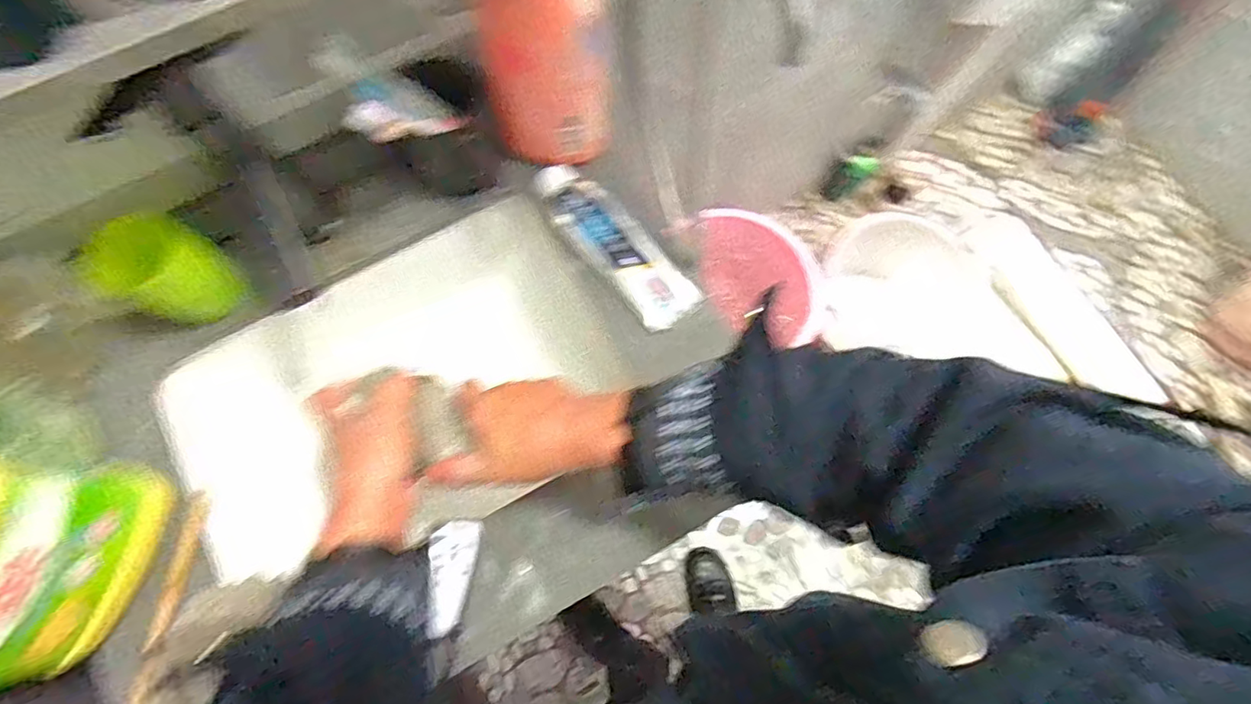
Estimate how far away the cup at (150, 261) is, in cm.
51.1
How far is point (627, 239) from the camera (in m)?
0.529
